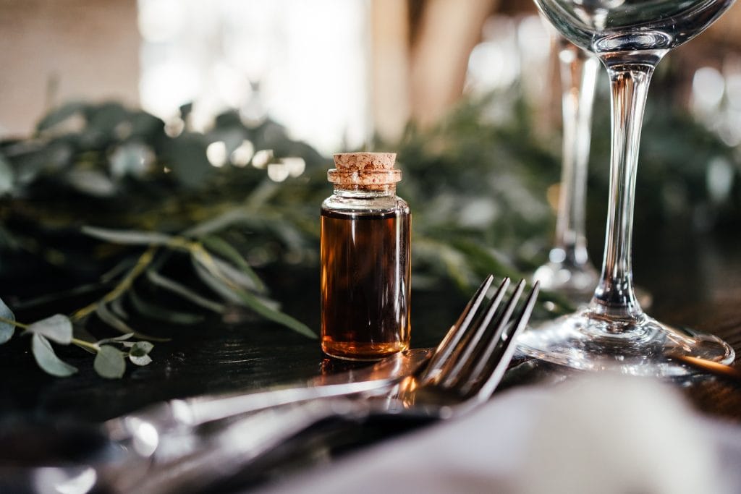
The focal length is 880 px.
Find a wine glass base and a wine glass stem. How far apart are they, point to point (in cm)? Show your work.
Wine glass base: at (619, 345), depth ~ 27.5 cm
Wine glass stem: at (621, 189), depth ~ 28.5 cm
Offset across the image ~ 5.0 cm
Depth offset = 28.5 - 27.5 = 1.0 cm
Distance = sqrt(offset across the image**2 + depth offset**2) = sqrt(5.0**2 + 1.0**2) = 5.1 cm
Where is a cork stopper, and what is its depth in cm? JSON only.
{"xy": [365, 170], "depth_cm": 26.7}
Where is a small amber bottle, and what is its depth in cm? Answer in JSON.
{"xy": [365, 259], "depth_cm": 27.3}
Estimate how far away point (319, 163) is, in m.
0.426
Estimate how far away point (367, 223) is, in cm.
27.2
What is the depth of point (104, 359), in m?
0.253
